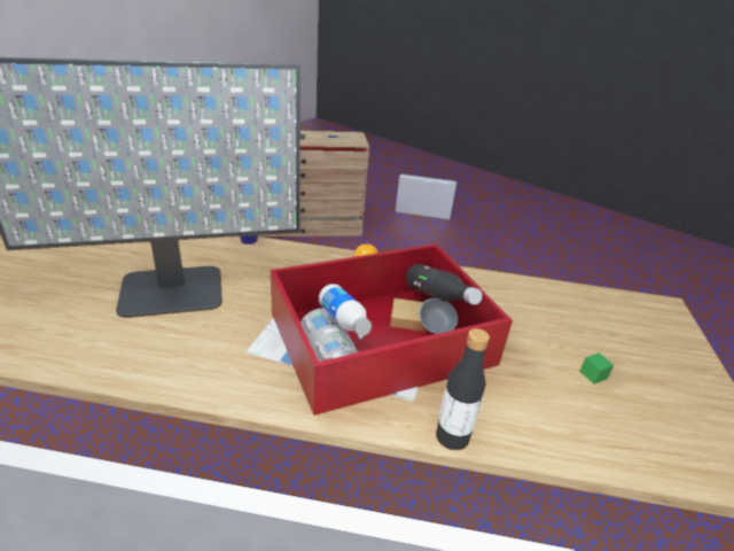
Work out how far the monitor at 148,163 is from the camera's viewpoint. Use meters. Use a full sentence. From where the picture was taken, the monitor at 148,163 is about 0.993 meters away.
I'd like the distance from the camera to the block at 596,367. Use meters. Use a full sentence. The block at 596,367 lies at roughly 1.008 meters from the camera.
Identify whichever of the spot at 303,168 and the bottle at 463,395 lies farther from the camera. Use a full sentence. Between the bottle at 463,395 and the spot at 303,168, the one that lies farther from the camera is the spot at 303,168.
